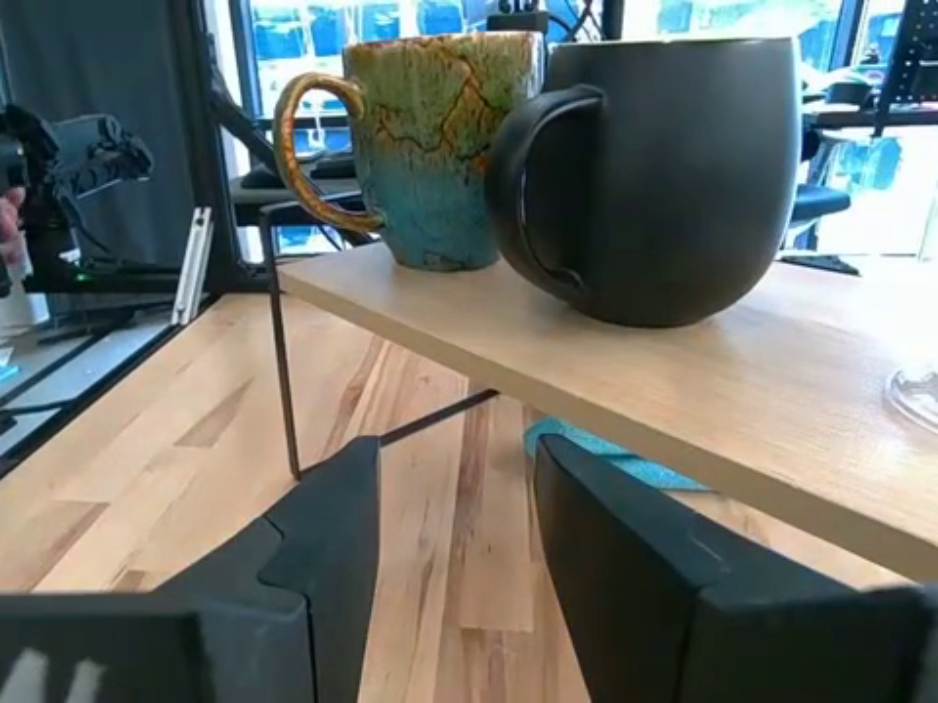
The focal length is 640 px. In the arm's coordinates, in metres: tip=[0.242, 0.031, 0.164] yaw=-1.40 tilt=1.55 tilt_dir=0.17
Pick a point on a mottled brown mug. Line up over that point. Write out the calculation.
Mottled brown mug: pixel (428, 88)
Going straight down, the gripper lands: below the image
Gap right in the image ≈ 0.002 m
Gap up in the image ≈ 0.209 m
Image right, in the arm's axes = (cos(yaw), sin(yaw)) = (cos(-1.40), sin(-1.40)) = (0.170, -0.985)
Image up, in the arm's axes = (-sin(yaw), cos(yaw)) = (0.985, 0.170)
Move = gap right × image right + gap up × image up = 0.002 × (0.170, -0.985) + 0.209 × (0.985, 0.170) = (0.206, 0.034) m
Goal = tip + move = (0.242, 0.031) + (0.206, 0.034) = (0.448, 0.065) m
Length of the move = √(0.206² + 0.034²) = 0.209 m
Lined up before the move (within 0.02 m)? 0.209 ≥ 0.02, so no
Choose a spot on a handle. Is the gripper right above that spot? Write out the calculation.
Handle: pixel (350, 221)
Going straight down, the gripper lands: below the image
Gap right in the image ≈ -0.039 m
Gap up in the image ≈ 0.233 m
Image right, in the arm's axes = (cos(yaw), sin(yaw)) = (cos(-1.40), sin(-1.40)) = (0.170, -0.985)
Image up, in the arm's axes = (-sin(yaw), cos(yaw)) = (0.985, 0.170)
Move = gap right × image right + gap up × image up = -0.039 × (0.170, -0.985) + 0.233 × (0.985, 0.170) = (0.223, 0.078) m
Goal = tip + move = (0.242, 0.031) + (0.223, 0.078) = (0.465, 0.109) m
Length of the move = √(0.223² + 0.078²) = 0.236 m
Lined up (within 0.02 m)? 0.236 ≥ 0.02, so no
